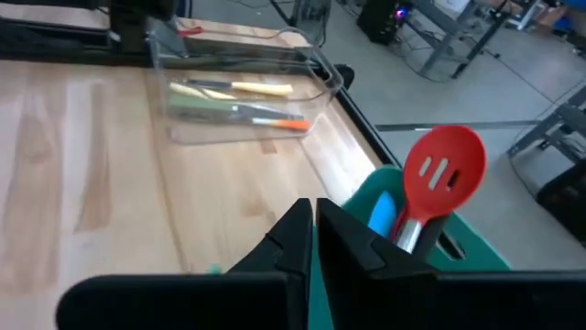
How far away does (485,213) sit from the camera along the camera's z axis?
1.97 m

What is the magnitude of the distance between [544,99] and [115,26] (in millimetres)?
4868

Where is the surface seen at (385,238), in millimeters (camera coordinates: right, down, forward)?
(24, 19, 75)

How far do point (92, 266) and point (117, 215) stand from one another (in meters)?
0.06

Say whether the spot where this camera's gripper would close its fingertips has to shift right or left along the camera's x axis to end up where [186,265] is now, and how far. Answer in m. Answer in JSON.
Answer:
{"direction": "left", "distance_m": 0.116}

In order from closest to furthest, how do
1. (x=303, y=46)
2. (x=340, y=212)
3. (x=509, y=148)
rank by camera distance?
(x=340, y=212) < (x=303, y=46) < (x=509, y=148)

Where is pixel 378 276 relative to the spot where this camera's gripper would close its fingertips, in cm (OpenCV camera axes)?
(0.7, 0.3, -5.1)

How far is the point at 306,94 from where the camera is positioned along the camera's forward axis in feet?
1.91

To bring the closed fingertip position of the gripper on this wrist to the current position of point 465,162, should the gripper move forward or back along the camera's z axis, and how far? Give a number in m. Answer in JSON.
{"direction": "forward", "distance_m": 0.191}

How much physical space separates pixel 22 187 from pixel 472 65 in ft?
15.06

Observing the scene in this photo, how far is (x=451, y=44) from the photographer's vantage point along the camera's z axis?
125.28 inches

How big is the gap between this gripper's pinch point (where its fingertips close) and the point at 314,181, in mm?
326

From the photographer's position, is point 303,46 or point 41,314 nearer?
point 41,314

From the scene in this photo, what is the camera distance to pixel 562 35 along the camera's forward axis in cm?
458.4

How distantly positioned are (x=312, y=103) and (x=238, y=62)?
6.25 inches

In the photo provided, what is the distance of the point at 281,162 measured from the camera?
439 millimetres

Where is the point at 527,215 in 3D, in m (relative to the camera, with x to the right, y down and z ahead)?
(1.672, 0.364, 2.083)

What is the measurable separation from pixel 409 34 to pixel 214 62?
12.258 feet

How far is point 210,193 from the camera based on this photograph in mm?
366

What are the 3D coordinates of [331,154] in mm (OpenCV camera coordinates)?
(67, -16, 488)

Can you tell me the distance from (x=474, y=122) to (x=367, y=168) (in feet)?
9.33

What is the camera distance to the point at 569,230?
6.918ft

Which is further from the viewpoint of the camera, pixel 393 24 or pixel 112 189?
pixel 393 24

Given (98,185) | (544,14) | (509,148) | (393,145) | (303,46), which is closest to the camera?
(98,185)

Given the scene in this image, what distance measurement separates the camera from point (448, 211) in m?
0.29

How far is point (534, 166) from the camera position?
100.01 inches

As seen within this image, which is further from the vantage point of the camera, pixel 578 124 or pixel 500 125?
pixel 500 125
